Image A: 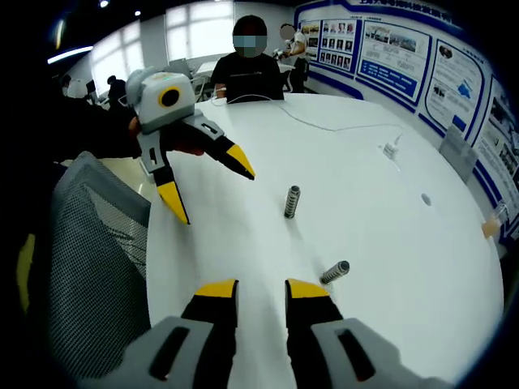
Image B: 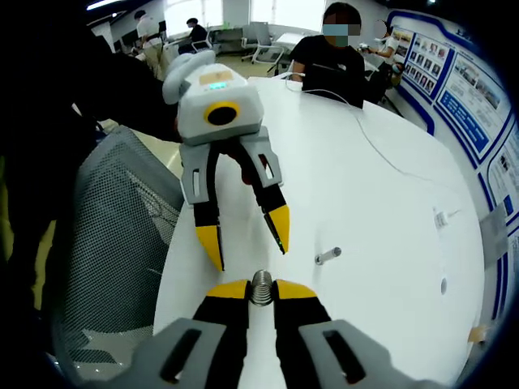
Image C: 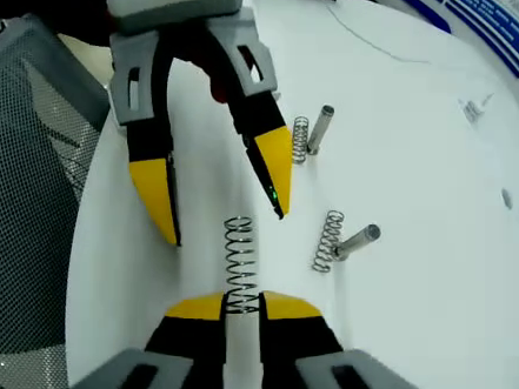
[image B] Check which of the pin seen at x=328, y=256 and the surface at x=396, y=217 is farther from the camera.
surface at x=396, y=217
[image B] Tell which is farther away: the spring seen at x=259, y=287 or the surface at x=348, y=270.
surface at x=348, y=270
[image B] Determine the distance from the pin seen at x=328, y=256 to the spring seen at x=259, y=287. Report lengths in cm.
12.2
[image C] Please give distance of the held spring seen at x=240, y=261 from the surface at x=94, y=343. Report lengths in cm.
14.4
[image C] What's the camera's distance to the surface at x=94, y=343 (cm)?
14.0
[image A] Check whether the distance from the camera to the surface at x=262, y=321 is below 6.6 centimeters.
No.
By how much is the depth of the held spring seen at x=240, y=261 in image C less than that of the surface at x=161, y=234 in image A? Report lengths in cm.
3.7
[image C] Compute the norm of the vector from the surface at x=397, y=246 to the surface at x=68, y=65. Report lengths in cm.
38.9
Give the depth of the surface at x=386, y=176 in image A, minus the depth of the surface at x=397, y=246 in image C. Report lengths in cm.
11.6
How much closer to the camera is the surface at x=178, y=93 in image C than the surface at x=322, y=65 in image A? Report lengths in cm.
222.4
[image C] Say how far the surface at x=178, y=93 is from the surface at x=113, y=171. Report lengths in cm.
12.0
